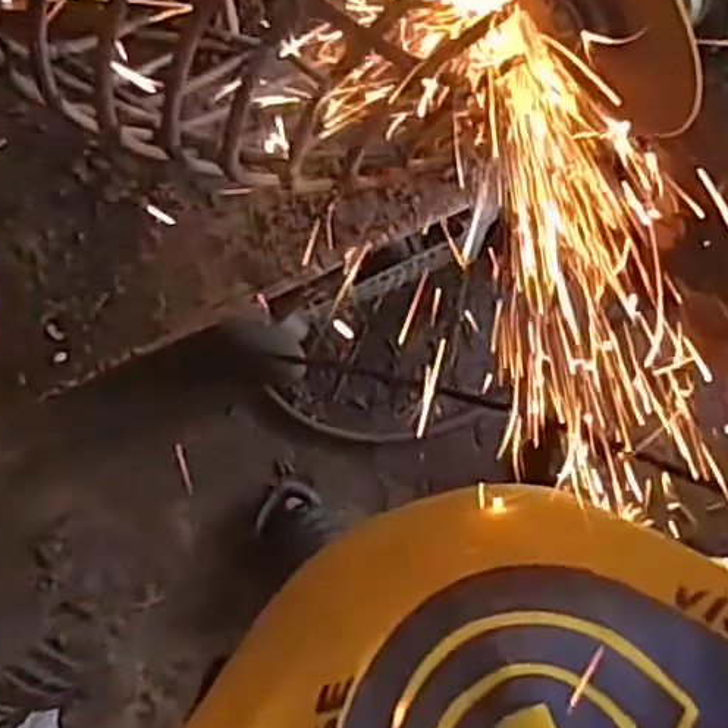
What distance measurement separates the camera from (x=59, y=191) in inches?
18.12

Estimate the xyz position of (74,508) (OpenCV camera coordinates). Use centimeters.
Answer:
(-37.6, 18.6, 136.1)

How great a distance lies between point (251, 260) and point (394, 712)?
22.2 cm

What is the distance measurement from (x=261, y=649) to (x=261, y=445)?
94.6 centimetres

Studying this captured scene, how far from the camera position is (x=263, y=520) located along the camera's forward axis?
4.348ft

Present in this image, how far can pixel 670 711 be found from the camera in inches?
11.51

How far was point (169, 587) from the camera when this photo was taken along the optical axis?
4.365ft

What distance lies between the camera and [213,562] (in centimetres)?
133.1

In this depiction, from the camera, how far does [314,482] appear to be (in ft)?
4.327

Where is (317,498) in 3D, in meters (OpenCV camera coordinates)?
(-0.055, 0.176, 1.318)

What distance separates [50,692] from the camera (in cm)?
130.5

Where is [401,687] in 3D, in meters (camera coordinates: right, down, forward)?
(0.014, 0.103, 0.317)

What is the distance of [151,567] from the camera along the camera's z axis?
4.380ft

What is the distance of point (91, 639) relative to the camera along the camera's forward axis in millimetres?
1319
